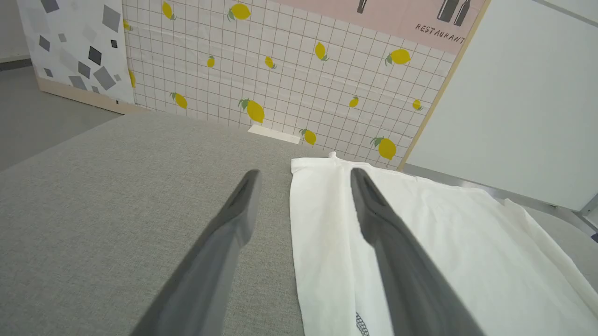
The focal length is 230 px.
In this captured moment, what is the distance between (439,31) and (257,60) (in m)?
0.650

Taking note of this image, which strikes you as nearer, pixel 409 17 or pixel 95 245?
pixel 95 245

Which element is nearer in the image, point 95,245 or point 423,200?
point 95,245

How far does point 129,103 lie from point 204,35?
0.529 meters

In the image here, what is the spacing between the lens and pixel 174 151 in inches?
14.50

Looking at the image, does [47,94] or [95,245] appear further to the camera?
[47,94]

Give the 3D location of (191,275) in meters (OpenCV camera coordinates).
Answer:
(-0.028, 0.031, 0.060)

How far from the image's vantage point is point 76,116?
1.009m

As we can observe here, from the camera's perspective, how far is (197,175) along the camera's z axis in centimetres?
32.8

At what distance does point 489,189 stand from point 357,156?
32.20 inches

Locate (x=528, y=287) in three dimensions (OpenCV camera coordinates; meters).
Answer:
(0.308, 0.171, 0.283)

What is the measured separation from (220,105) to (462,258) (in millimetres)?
975

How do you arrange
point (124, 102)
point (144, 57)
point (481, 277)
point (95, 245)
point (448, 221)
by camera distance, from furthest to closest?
point (124, 102), point (144, 57), point (448, 221), point (481, 277), point (95, 245)

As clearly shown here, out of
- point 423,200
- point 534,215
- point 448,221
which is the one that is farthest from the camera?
point 534,215

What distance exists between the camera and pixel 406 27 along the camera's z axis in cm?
75.9

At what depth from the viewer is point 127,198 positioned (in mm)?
271

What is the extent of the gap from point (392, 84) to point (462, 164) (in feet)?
2.150

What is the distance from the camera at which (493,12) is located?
2.737 ft

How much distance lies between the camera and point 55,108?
3.362 ft

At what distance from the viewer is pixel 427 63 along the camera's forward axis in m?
0.802

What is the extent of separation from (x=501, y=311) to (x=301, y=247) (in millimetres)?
244

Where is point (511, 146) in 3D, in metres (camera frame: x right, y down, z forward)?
(1.047, -0.062, 1.073)

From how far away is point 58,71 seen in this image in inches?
40.11
